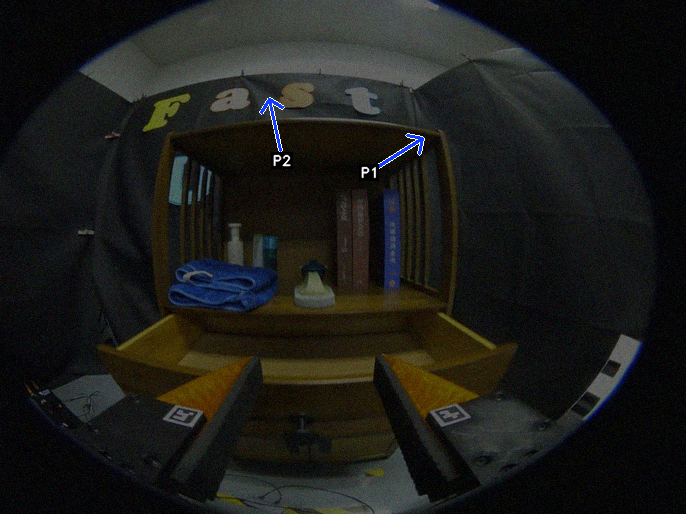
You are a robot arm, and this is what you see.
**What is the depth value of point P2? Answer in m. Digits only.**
0.97

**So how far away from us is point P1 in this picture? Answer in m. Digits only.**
0.41

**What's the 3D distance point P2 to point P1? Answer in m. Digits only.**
1.07

